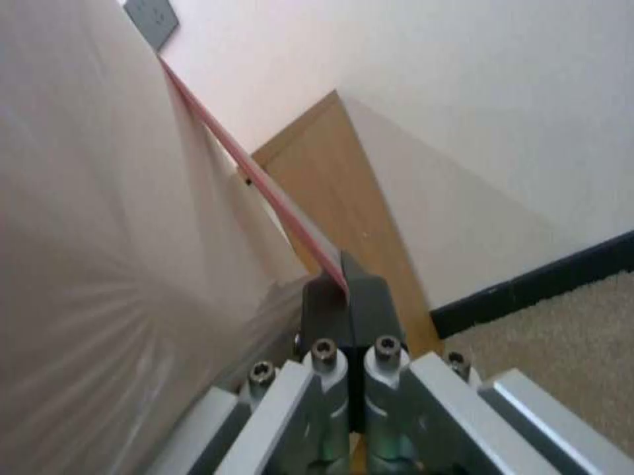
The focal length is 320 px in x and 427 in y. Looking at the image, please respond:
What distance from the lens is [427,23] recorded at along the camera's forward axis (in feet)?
1.73

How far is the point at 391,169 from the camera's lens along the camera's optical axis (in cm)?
61.8

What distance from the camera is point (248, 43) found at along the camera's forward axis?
611 mm

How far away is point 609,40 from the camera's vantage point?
47.4 cm

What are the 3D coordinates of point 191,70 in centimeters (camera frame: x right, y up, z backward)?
(-25.9, 25.8, -65.3)

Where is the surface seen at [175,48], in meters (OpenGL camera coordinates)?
(-0.287, 0.288, -0.641)

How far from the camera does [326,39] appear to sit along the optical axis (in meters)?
0.57

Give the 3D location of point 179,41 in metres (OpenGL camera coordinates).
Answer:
(-0.275, 0.295, -0.635)

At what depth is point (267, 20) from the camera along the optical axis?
0.59 meters

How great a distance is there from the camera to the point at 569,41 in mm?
483

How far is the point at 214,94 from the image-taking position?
2.171 ft

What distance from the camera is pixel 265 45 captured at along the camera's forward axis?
1.990 feet
